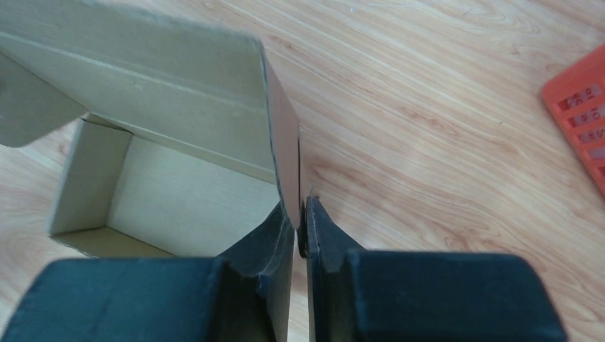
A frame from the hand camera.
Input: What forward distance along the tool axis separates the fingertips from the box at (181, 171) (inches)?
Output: 3.4 in
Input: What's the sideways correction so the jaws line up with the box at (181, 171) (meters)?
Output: Left 0.097 m
